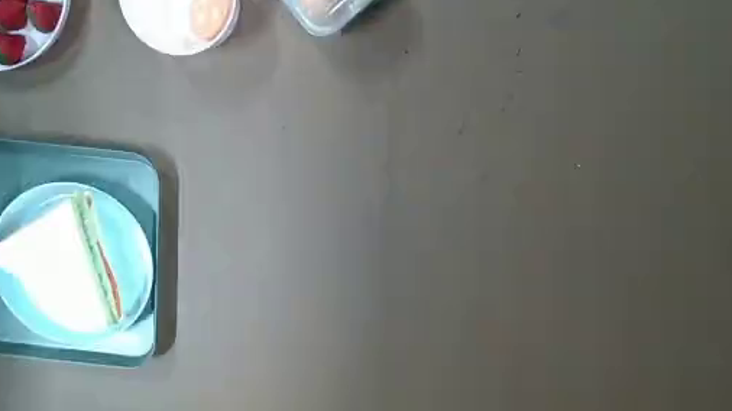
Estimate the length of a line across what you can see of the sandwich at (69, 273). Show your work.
Real size: about 13.4 cm
Endpoints: (35, 222), (107, 328)
Apparent size = sqrt((107 - 35)^2 + (328 - 222)^2) = 128 px
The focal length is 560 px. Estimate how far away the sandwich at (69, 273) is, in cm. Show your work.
Depth = focal length * real size / apparent size = 560 * 13.4 / 128 = 58.6 cm
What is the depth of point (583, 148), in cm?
60.0
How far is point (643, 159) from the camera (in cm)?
60.0
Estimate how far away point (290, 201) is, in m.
0.624
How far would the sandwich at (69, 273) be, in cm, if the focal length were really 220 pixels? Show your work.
Depth = focal length * real size / apparent size = 220 * 13.4 / 128 = 23.0 cm
